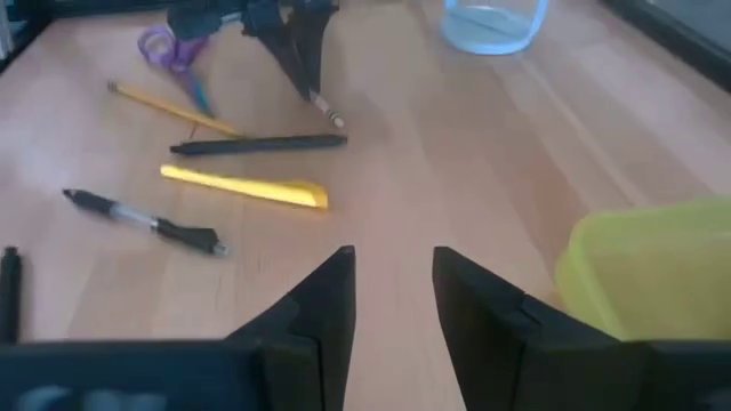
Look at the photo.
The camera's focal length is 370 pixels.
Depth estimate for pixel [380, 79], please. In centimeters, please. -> 36.3 cm
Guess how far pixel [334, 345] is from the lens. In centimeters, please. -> 6.6 cm
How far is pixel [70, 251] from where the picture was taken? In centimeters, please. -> 24.1 cm
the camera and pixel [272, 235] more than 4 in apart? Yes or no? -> yes
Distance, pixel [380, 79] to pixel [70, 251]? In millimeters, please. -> 287 mm
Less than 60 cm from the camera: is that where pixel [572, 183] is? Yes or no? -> yes
